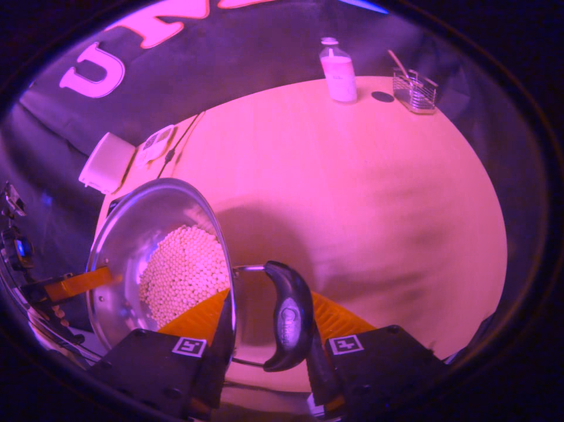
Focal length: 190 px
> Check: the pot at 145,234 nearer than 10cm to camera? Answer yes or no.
no
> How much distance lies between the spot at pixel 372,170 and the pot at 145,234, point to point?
35.8cm
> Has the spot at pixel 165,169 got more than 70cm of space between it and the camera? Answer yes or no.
no
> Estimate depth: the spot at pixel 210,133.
43.3cm
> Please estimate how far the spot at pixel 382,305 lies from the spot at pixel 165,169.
57.5cm
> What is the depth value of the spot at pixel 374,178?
26.3cm
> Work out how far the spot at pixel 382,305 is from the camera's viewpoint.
18.9cm
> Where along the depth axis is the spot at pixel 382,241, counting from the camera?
22.5cm
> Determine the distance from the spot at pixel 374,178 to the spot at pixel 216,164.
30.8cm
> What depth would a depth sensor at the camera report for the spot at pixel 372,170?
27.0cm
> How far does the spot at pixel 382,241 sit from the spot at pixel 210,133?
46.8cm
